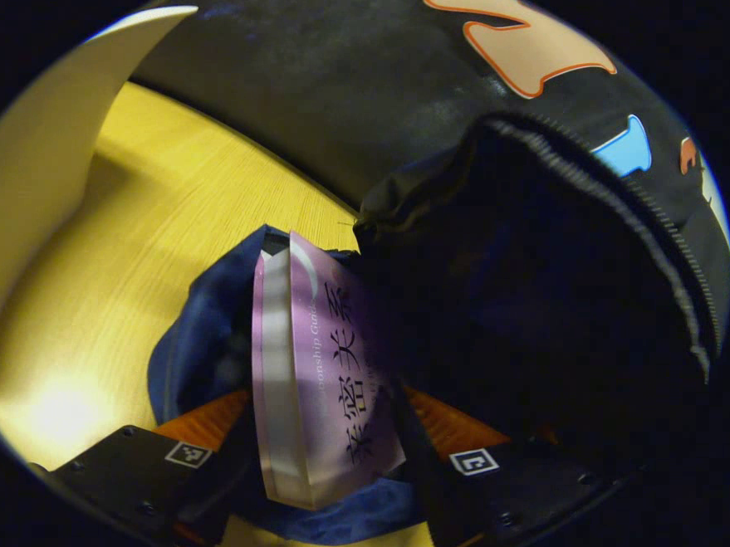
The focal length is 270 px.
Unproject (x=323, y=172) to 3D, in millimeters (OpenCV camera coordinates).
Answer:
(-59, -172, 367)

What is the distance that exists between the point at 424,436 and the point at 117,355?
0.189m

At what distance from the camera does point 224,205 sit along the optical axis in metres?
0.242

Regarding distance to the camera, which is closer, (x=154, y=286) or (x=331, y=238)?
(x=154, y=286)

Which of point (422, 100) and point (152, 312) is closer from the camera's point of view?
point (152, 312)

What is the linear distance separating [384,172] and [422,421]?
347mm

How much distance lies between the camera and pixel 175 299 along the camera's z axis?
164 millimetres

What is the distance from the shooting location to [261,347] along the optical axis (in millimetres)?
106

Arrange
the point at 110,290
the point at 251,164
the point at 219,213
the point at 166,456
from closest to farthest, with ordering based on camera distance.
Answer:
the point at 166,456 < the point at 110,290 < the point at 219,213 < the point at 251,164

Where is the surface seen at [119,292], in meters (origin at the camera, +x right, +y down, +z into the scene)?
(-0.174, 0.013, 0.129)

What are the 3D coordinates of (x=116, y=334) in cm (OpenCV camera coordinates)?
(-16.6, 4.5, 11.6)

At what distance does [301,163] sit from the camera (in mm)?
357

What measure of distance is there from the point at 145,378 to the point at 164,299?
0.070 meters

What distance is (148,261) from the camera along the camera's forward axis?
6.19 inches

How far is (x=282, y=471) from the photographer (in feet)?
0.228

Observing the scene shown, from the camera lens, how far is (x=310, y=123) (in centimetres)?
28.7

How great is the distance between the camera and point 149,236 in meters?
0.164

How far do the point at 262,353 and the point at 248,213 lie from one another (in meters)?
0.212

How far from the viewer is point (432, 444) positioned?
7.8cm

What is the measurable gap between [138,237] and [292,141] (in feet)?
0.824

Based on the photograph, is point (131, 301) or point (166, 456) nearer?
point (166, 456)

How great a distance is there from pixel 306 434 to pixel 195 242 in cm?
20.2

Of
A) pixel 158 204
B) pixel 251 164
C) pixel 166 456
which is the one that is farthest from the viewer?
pixel 251 164
